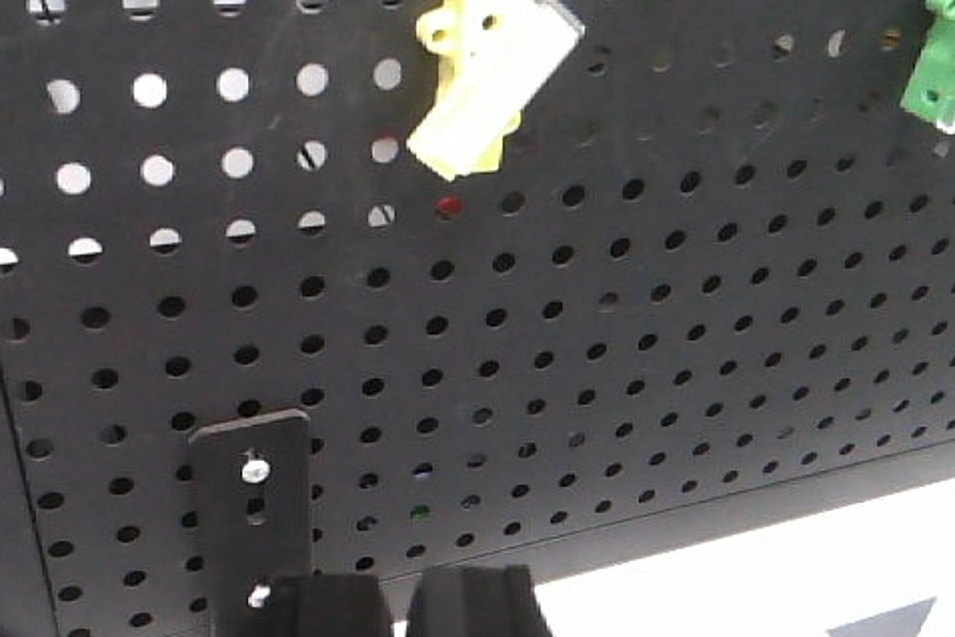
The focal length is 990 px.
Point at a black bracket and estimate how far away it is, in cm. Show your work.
Position in the image: (251, 469)
Edge pixels: (201, 540), (310, 529)
Span in pixels = sqrt((310 - 201)^2 + (540 - 529)^2) = 110 px
Actual span: about 2.9 cm
Depth = focal length * actual span / span in pixels = 990 * 2.9 / 110 = 26.1 cm
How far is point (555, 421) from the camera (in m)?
0.28
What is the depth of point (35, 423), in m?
0.22
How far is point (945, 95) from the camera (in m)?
0.24
